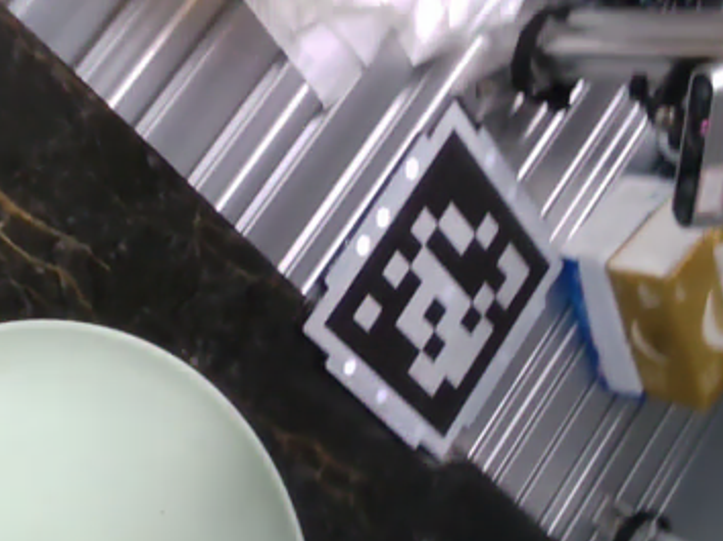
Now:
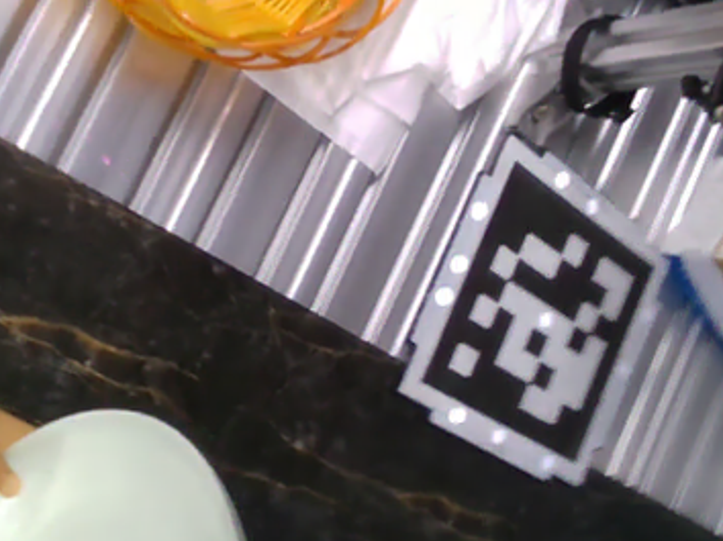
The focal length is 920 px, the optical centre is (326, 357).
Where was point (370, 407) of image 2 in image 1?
[271, 339]
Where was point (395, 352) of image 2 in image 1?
[305, 289]
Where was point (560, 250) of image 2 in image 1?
[475, 227]
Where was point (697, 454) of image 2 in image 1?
[549, 451]
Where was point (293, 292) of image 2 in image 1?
[221, 205]
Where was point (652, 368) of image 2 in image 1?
[527, 363]
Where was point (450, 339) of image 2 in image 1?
[359, 290]
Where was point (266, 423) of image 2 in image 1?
[168, 332]
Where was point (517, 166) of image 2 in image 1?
[454, 135]
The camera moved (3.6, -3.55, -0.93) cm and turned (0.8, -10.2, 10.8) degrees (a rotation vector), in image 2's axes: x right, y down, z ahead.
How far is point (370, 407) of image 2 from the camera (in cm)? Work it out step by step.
Same point in image 1: (271, 339)
Lens distortion: small
Without the rotation = (271, 339) rotated by (-0.8, 10.2, -10.8) degrees = (433, 347)
Shift in x = 433 − 370 = 63 px
Pixels from centre = 433 − 326 = 107 px
Depth = (focal length × move right − pixels from centre × move ahead) / shift = (920 × 3.6 − 107 × (-0.93)) / 63 = (3312 − (-99.51)) / 63 = 3411.51 / 63 = 54.2 cm
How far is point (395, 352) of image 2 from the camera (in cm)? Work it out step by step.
Same point in image 1: (305, 289)
Lens distortion: small
Without the rotation = (305, 289) rotated by (-0.8, 10.2, -10.8) degrees = (458, 291)
Shift in x = 458 − 395 = 63 px
Pixels from centre = 458 − 326 = 132 px
Depth = (focal length × move right − pixels from centre × move ahead) / shift = (920 × 3.6 − 132 × (-0.93)) / 63 = (3312 − (-122.76)) / 63 = 3434.76 / 63 = 54.5 cm
